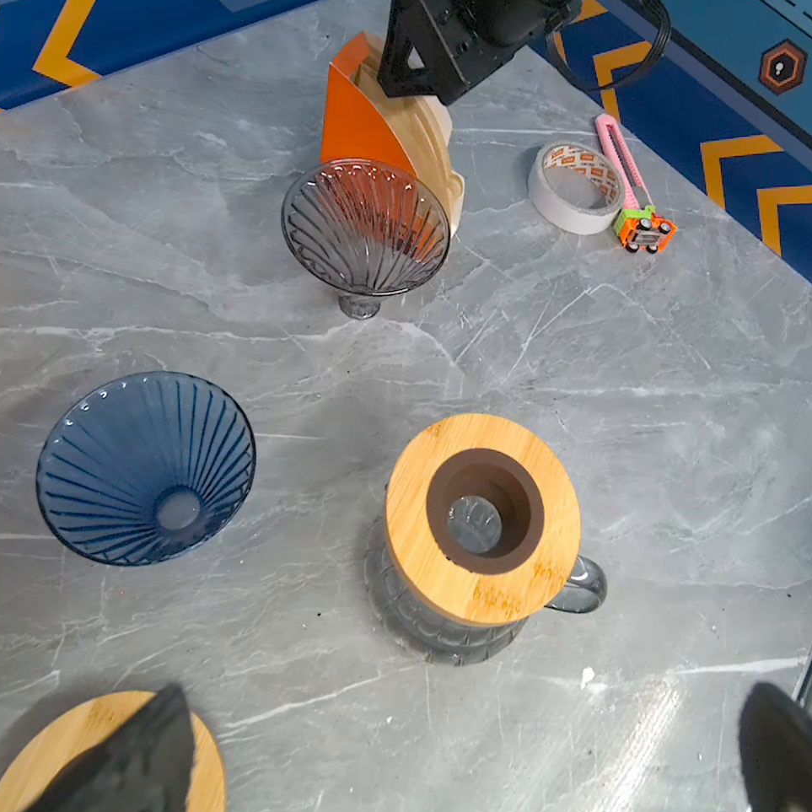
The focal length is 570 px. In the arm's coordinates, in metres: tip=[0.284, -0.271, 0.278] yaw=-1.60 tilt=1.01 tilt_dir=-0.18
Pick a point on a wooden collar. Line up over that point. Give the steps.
Wooden collar: pixel (483, 516)
Spot straight below the gripper: (347, 742)
Offset right in the picture ≈ 0.055 m
Offset up in the picture ≈ 0.097 m
Picture right, in the arm's axes = (cos(yaw), sin(yaw)) = (cos(-1.60), sin(-1.60)) = (-0.029, -1.000)
Picture up, in the arm's axes = (-sin(yaw), cos(yaw)) = (1.000, -0.029)
Move = offset right * picture right + offset up * picture up = 0.055 * (-0.029, -1.000) + 0.097 * (1.000, -0.029) = (0.095, -0.058) m
New position = tip + move = (0.284, -0.271) + (0.095, -0.058) = (0.379, -0.329) m
Length of the move = sqrt(0.095^2 + (-0.058)^2) = 0.111 m
Lined up before moving (within 0.02 m)? 0.111 >= 0.02, so no
